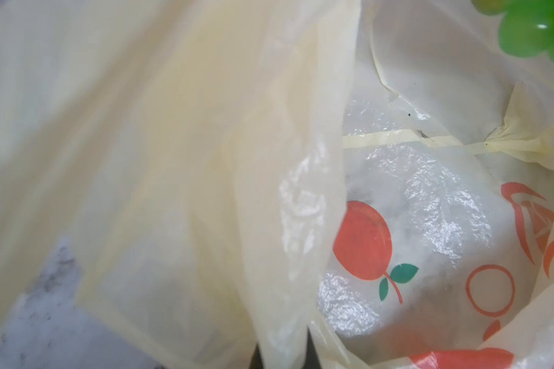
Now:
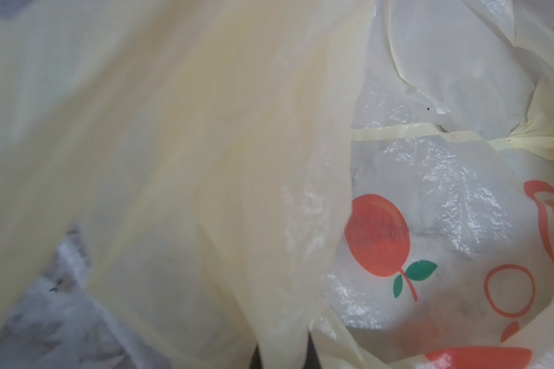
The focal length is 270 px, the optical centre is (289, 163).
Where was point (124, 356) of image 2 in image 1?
out of view
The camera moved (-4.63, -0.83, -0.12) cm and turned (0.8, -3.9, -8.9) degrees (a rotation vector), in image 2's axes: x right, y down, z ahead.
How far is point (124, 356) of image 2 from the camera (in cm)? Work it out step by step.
In image 1: out of view, so can't triangulate
Depth by eye ~ 11.2 cm
